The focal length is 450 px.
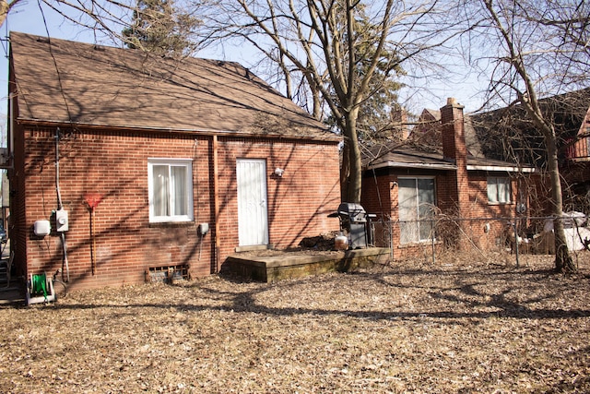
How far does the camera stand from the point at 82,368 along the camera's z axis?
4746mm

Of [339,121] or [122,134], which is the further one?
[339,121]

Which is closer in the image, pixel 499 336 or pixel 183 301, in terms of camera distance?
pixel 499 336

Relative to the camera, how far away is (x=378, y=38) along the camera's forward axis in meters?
13.8

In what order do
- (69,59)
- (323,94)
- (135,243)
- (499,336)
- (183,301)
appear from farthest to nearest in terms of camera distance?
(323,94), (69,59), (135,243), (183,301), (499,336)

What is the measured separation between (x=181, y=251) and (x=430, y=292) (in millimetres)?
5240

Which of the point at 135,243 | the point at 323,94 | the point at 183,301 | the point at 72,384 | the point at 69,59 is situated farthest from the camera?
the point at 323,94

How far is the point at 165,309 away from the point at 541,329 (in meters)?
5.41

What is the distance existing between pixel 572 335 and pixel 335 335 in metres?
2.84

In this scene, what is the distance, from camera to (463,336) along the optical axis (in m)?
5.48

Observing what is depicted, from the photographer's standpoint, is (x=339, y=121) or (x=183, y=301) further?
(x=339, y=121)

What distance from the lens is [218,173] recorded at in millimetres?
10406

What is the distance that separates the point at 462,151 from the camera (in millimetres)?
15695

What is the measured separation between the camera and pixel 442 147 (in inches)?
639

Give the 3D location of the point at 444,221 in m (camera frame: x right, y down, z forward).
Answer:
(4.44, 0.74, 13.32)

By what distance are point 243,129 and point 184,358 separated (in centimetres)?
674

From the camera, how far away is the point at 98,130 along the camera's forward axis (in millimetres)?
9109

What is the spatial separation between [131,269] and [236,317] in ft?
11.8

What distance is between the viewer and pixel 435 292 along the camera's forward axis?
25.2 feet

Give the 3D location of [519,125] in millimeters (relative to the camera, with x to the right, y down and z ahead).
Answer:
(6094, -1952, 12211)

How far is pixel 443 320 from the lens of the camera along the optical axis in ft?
20.2

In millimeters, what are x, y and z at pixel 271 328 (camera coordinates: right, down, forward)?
(-316, 1760, 6047)

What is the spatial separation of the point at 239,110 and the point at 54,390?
8.85 meters
